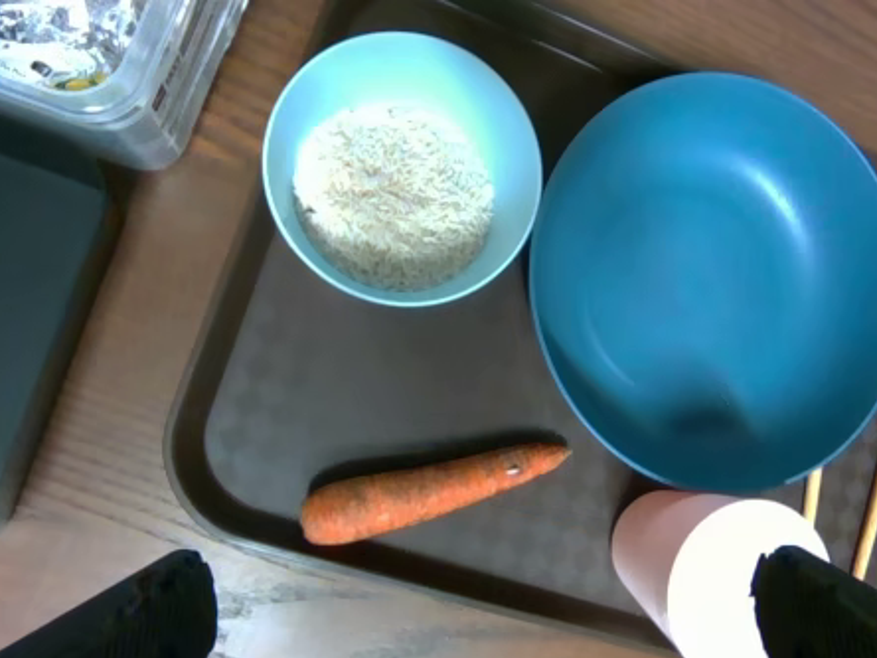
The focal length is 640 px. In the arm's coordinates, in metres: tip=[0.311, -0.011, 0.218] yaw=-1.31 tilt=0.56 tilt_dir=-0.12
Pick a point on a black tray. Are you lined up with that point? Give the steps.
Black tray: pixel (338, 382)
Where the gripper would land: (373, 451)
Offset right in the image ≈ -0.018 m
Offset up in the image ≈ 0.034 m
Image right, in the arm's axes = (cos(yaw), sin(yaw)) = (cos(-1.31), sin(-1.31)) = (0.258, -0.966)
Image up, in the arm's axes = (-sin(yaw), cos(yaw)) = (0.966, 0.258)
Move = offset right * image right + offset up * image up = -0.018 * (0.258, -0.966) + 0.034 * (0.966, 0.258) = (0.028, 0.026) m
Goal = tip + move = (0.311, -0.011) + (0.028, 0.026) = (0.339, 0.015) m
Distance to move = sqrt(0.028^2 + 0.026^2) = 0.038 m
Lined up (within 0.02 m)? 0.038 >= 0.02, so no
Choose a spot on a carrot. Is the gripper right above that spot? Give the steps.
Carrot: pixel (372, 504)
Where the gripper would land: (373, 451)
Offset right in the image ≈ -0.003 m
Offset up in the image ≈ -0.021 m
Image right, in the arm's axes = (cos(yaw), sin(yaw)) = (cos(-1.31), sin(-1.31)) = (0.258, -0.966)
Image up, in the arm's axes = (-sin(yaw), cos(yaw)) = (0.966, 0.258)
Move = offset right * image right + offset up * image up = -0.003 * (0.258, -0.966) + (-0.021) * (0.966, 0.258) = (-0.021, -0.003) m
Goal = tip + move = (0.311, -0.011) + (-0.021, -0.003) = (0.290, -0.014) m
Distance to move = sqrt((-0.021)^2 + (-0.003)^2) = 0.021 m
Lined up (within 0.02 m)? 0.021 >= 0.02, so no
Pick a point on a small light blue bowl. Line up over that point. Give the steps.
Small light blue bowl: pixel (386, 68)
Where the gripper would land: (373, 451)
Offset right in the image ≈ -0.001 m
Offset up in the image ≈ 0.175 m
Image right, in the arm's axes = (cos(yaw), sin(yaw)) = (cos(-1.31), sin(-1.31)) = (0.258, -0.966)
Image up, in the arm's axes = (-sin(yaw), cos(yaw)) = (0.966, 0.258)
Move = offset right * image right + offset up * image up = -0.001 * (0.258, -0.966) + 0.175 * (0.966, 0.258) = (0.169, 0.046) m
Goal = tip + move = (0.311, -0.011) + (0.169, 0.046) = (0.480, 0.035) m
Distance to move = sqrt(0.169^2 + 0.046^2) = 0.175 m
Lined up already (within 0.02 m)? 0.175 >= 0.02, so no
